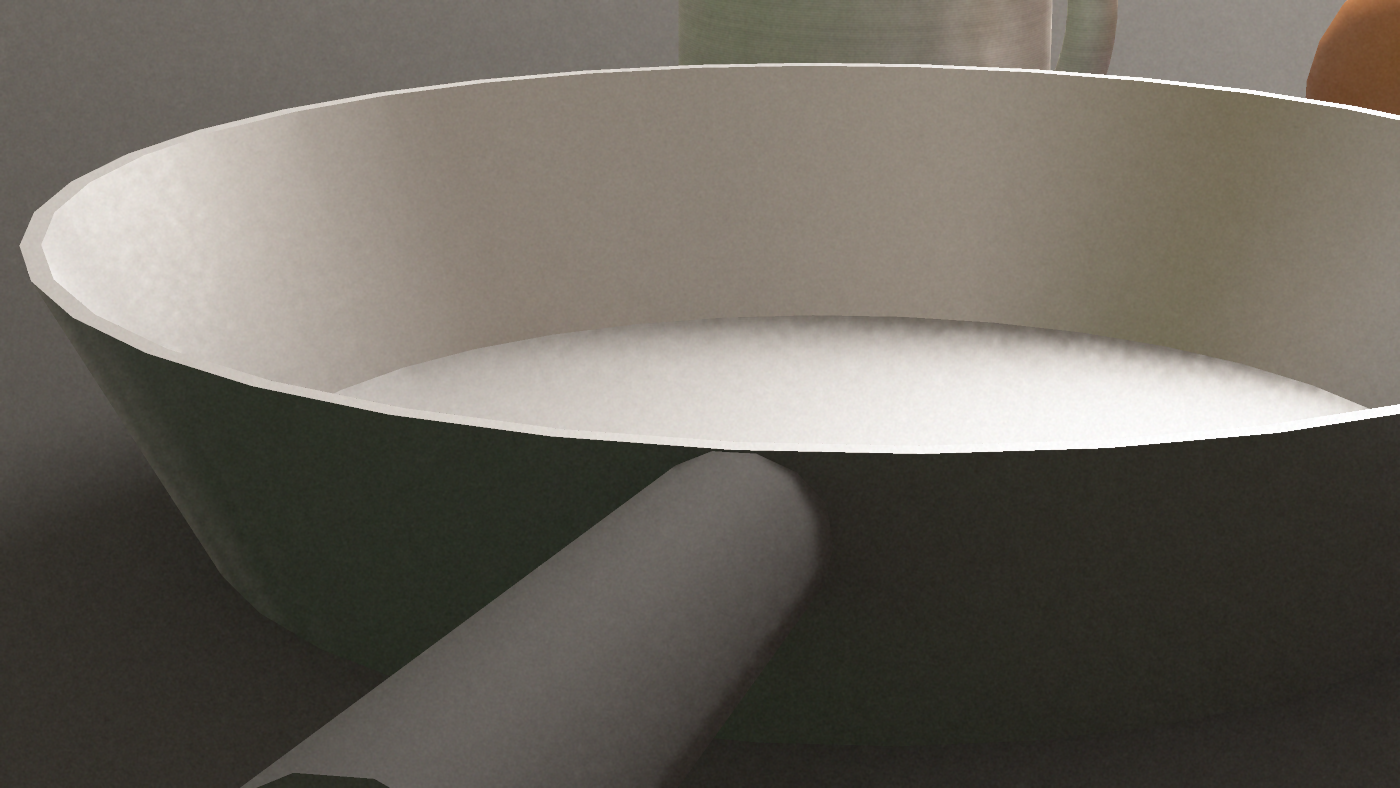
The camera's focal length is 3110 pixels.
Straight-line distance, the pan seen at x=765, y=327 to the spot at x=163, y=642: 16.7 cm.
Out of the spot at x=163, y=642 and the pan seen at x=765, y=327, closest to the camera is the spot at x=163, y=642.
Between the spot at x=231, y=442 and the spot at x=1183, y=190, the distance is 22.0 cm.
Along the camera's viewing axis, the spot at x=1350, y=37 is 59.2 cm out.
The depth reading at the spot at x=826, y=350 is 53.7 cm.
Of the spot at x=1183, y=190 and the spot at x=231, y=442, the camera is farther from the spot at x=1183, y=190.
